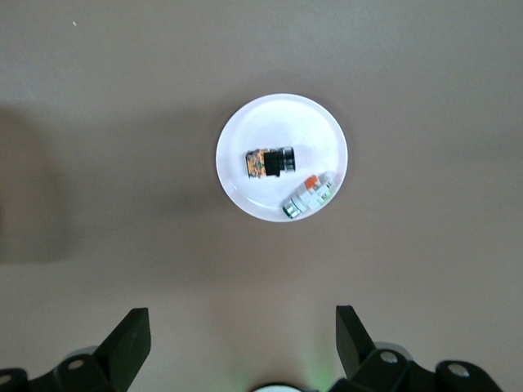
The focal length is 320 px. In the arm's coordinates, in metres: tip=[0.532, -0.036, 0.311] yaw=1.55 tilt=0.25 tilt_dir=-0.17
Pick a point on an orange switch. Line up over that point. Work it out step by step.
Orange switch: at (270, 162)
Going straight down, the gripper lands at: (261, 165)
Offset right in the image ≈ 0.012 m
Offset up in the image ≈ 0.004 m
Image right, in the arm's axes = (cos(yaw), sin(yaw)) = (cos(1.55), sin(1.55)) = (0.021, 1.000)
Image up, in the arm's axes = (-sin(yaw), cos(yaw)) = (-1.000, 0.021)
Move = offset right × image right + offset up × image up = 0.012 × (0.021, 1.000) + 0.004 × (-1.000, 0.021) = (-0.004, 0.012) m
New position = tip + move = (0.532, -0.036) + (-0.004, 0.012) = (0.528, -0.024) m
Length of the move = √((-0.004)² + 0.012²) = 0.013 m
Lined up to begin with (within 0.02 m)? 0.013 < 0.02, so yes
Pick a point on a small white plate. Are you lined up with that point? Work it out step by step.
Small white plate: at (245, 193)
Going straight down, the gripper lands at: (261, 165)
Offset right in the image ≈ -0.025 m
Offset up in the image ≈ -0.051 m
Image right, in the arm's axes = (cos(yaw), sin(yaw)) = (cos(1.55), sin(1.55)) = (0.021, 1.000)
Image up, in the arm's axes = (-sin(yaw), cos(yaw)) = (-1.000, 0.021)
Move = offset right × image right + offset up × image up = -0.025 × (0.021, 1.000) + (-0.051) × (-1.000, 0.021) = (0.050, -0.026) m
New position = tip + move = (0.532, -0.036) + (0.050, -0.026) = (0.582, -0.062) m
Length of the move = √(0.050² + (-0.026)²) = 0.056 m
Lined up (within 0.02 m)? 0.056 ≥ 0.02, so no
